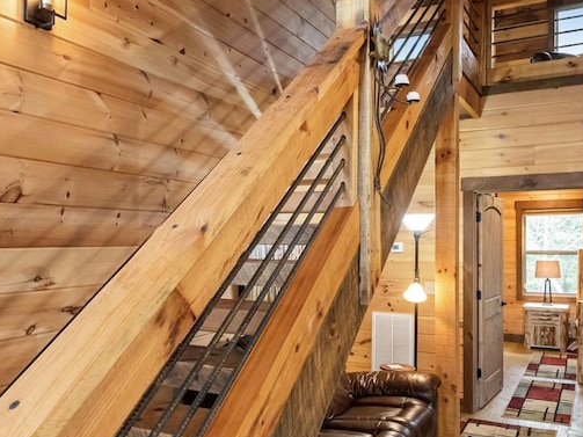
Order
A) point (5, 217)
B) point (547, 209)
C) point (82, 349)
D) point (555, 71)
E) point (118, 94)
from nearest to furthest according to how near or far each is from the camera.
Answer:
point (82, 349) → point (5, 217) → point (118, 94) → point (555, 71) → point (547, 209)

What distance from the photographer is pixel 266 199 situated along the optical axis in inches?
45.7

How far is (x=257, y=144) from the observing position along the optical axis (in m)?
1.18

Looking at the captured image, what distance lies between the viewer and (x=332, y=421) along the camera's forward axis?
3459mm

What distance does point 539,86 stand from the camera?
187 inches

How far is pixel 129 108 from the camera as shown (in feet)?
7.34

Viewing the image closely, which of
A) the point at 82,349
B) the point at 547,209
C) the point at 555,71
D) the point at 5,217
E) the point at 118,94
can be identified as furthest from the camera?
the point at 547,209

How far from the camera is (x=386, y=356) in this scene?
5.00m

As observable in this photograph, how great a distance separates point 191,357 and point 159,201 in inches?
28.8

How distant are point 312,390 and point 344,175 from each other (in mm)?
655

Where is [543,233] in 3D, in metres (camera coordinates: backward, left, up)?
(-8.84, -3.99, -0.24)

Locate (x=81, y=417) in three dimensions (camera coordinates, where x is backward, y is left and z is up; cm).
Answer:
(-70, 27, -26)

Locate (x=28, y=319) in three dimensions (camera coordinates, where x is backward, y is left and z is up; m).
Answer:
(-1.81, 0.87, -0.33)

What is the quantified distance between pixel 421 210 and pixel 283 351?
393 centimetres

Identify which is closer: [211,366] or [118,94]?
[211,366]

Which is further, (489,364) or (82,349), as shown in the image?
(489,364)

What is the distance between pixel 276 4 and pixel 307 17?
0.48m

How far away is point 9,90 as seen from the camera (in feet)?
5.70

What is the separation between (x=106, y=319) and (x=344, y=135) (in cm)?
110

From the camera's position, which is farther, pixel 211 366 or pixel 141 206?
pixel 141 206

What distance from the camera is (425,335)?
498cm

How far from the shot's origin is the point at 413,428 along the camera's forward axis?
323cm

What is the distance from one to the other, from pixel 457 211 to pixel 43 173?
288 centimetres
